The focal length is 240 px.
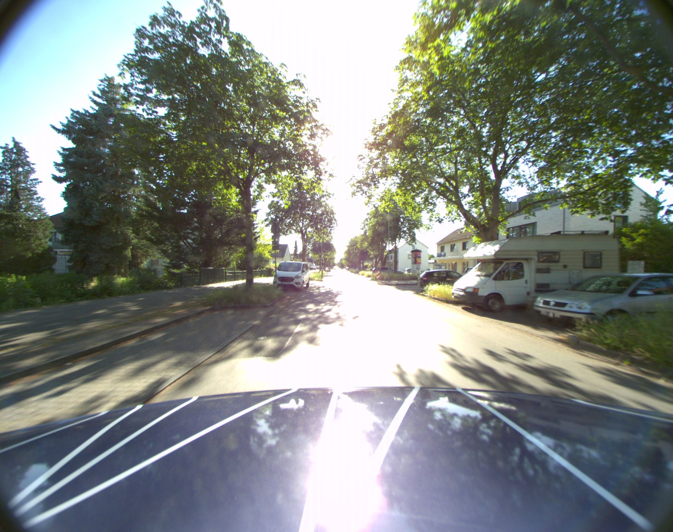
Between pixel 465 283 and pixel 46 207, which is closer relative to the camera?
pixel 465 283

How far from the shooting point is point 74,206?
15.8 m

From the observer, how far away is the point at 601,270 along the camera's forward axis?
318 inches

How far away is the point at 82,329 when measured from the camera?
561 cm

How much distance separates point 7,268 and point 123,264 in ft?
31.4

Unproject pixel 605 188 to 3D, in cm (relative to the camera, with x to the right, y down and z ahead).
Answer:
(877, -261, 774)

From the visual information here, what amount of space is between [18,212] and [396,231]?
34357 millimetres

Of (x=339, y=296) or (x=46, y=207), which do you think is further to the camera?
(x=46, y=207)

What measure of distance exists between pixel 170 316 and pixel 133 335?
74.6 inches

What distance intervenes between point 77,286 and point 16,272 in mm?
17015

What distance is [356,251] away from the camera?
2830 inches

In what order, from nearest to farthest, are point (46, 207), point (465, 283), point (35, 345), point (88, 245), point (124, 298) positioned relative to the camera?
point (35, 345) → point (465, 283) → point (124, 298) → point (88, 245) → point (46, 207)

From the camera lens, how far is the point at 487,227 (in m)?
12.3

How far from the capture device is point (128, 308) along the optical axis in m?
8.19

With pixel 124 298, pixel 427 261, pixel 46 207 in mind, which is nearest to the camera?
pixel 124 298

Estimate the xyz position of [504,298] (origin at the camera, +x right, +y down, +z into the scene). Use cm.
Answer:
(590, 107, 835)

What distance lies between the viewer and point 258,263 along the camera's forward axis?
36313 millimetres

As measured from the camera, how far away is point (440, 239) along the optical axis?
152 ft

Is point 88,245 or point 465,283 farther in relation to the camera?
point 88,245

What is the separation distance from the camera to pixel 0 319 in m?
6.38

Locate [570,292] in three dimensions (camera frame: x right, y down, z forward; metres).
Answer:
(6.78, 0.71, 6.90)

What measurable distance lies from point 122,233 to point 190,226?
6.52m

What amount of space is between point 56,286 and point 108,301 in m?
1.78
